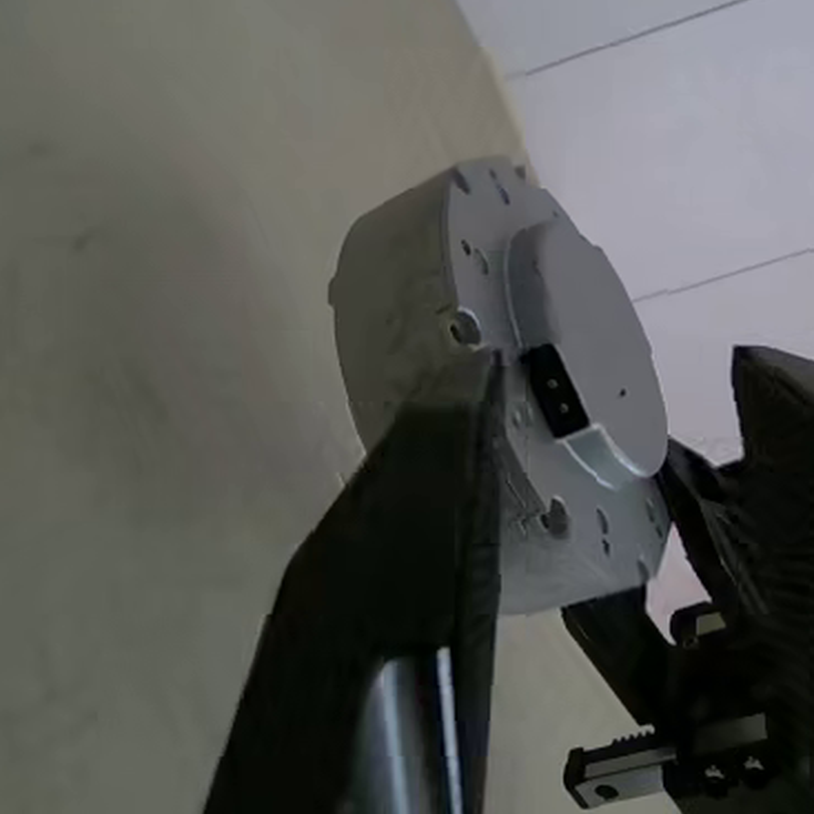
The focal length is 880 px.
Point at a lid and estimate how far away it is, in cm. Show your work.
Position in the image: (564, 378)
Opposite edges: (406, 190), (608, 595)
Size in pixels = sqrt((608 - 406)^2 + (595 - 190)^2) = 453 px
Actual size ≈ 8.4 cm
Depth = focal length * actual size / size in pixels = 880 * 8.4 / 453 = 16.3 cm
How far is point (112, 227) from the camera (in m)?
0.227
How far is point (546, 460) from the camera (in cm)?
15.0
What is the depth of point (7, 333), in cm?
18.1
